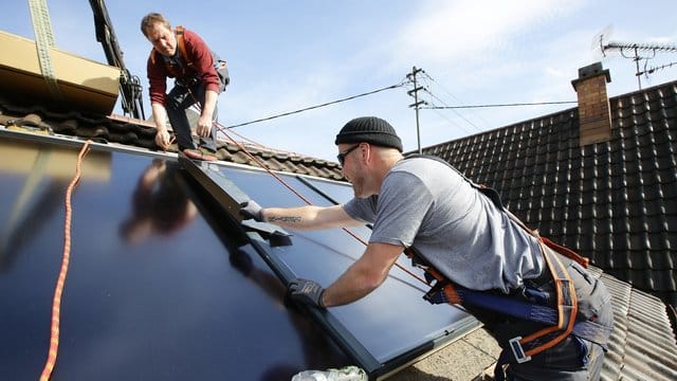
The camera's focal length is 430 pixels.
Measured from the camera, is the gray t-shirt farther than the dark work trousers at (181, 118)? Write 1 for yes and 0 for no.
0

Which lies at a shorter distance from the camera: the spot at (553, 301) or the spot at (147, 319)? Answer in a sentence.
The spot at (147, 319) is in front.

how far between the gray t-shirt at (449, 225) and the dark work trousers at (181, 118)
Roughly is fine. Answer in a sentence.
It's about 7 ft.

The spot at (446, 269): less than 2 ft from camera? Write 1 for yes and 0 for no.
0

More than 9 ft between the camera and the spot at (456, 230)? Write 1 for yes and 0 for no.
0

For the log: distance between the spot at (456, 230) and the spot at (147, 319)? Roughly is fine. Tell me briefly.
Estimated: 3 ft.

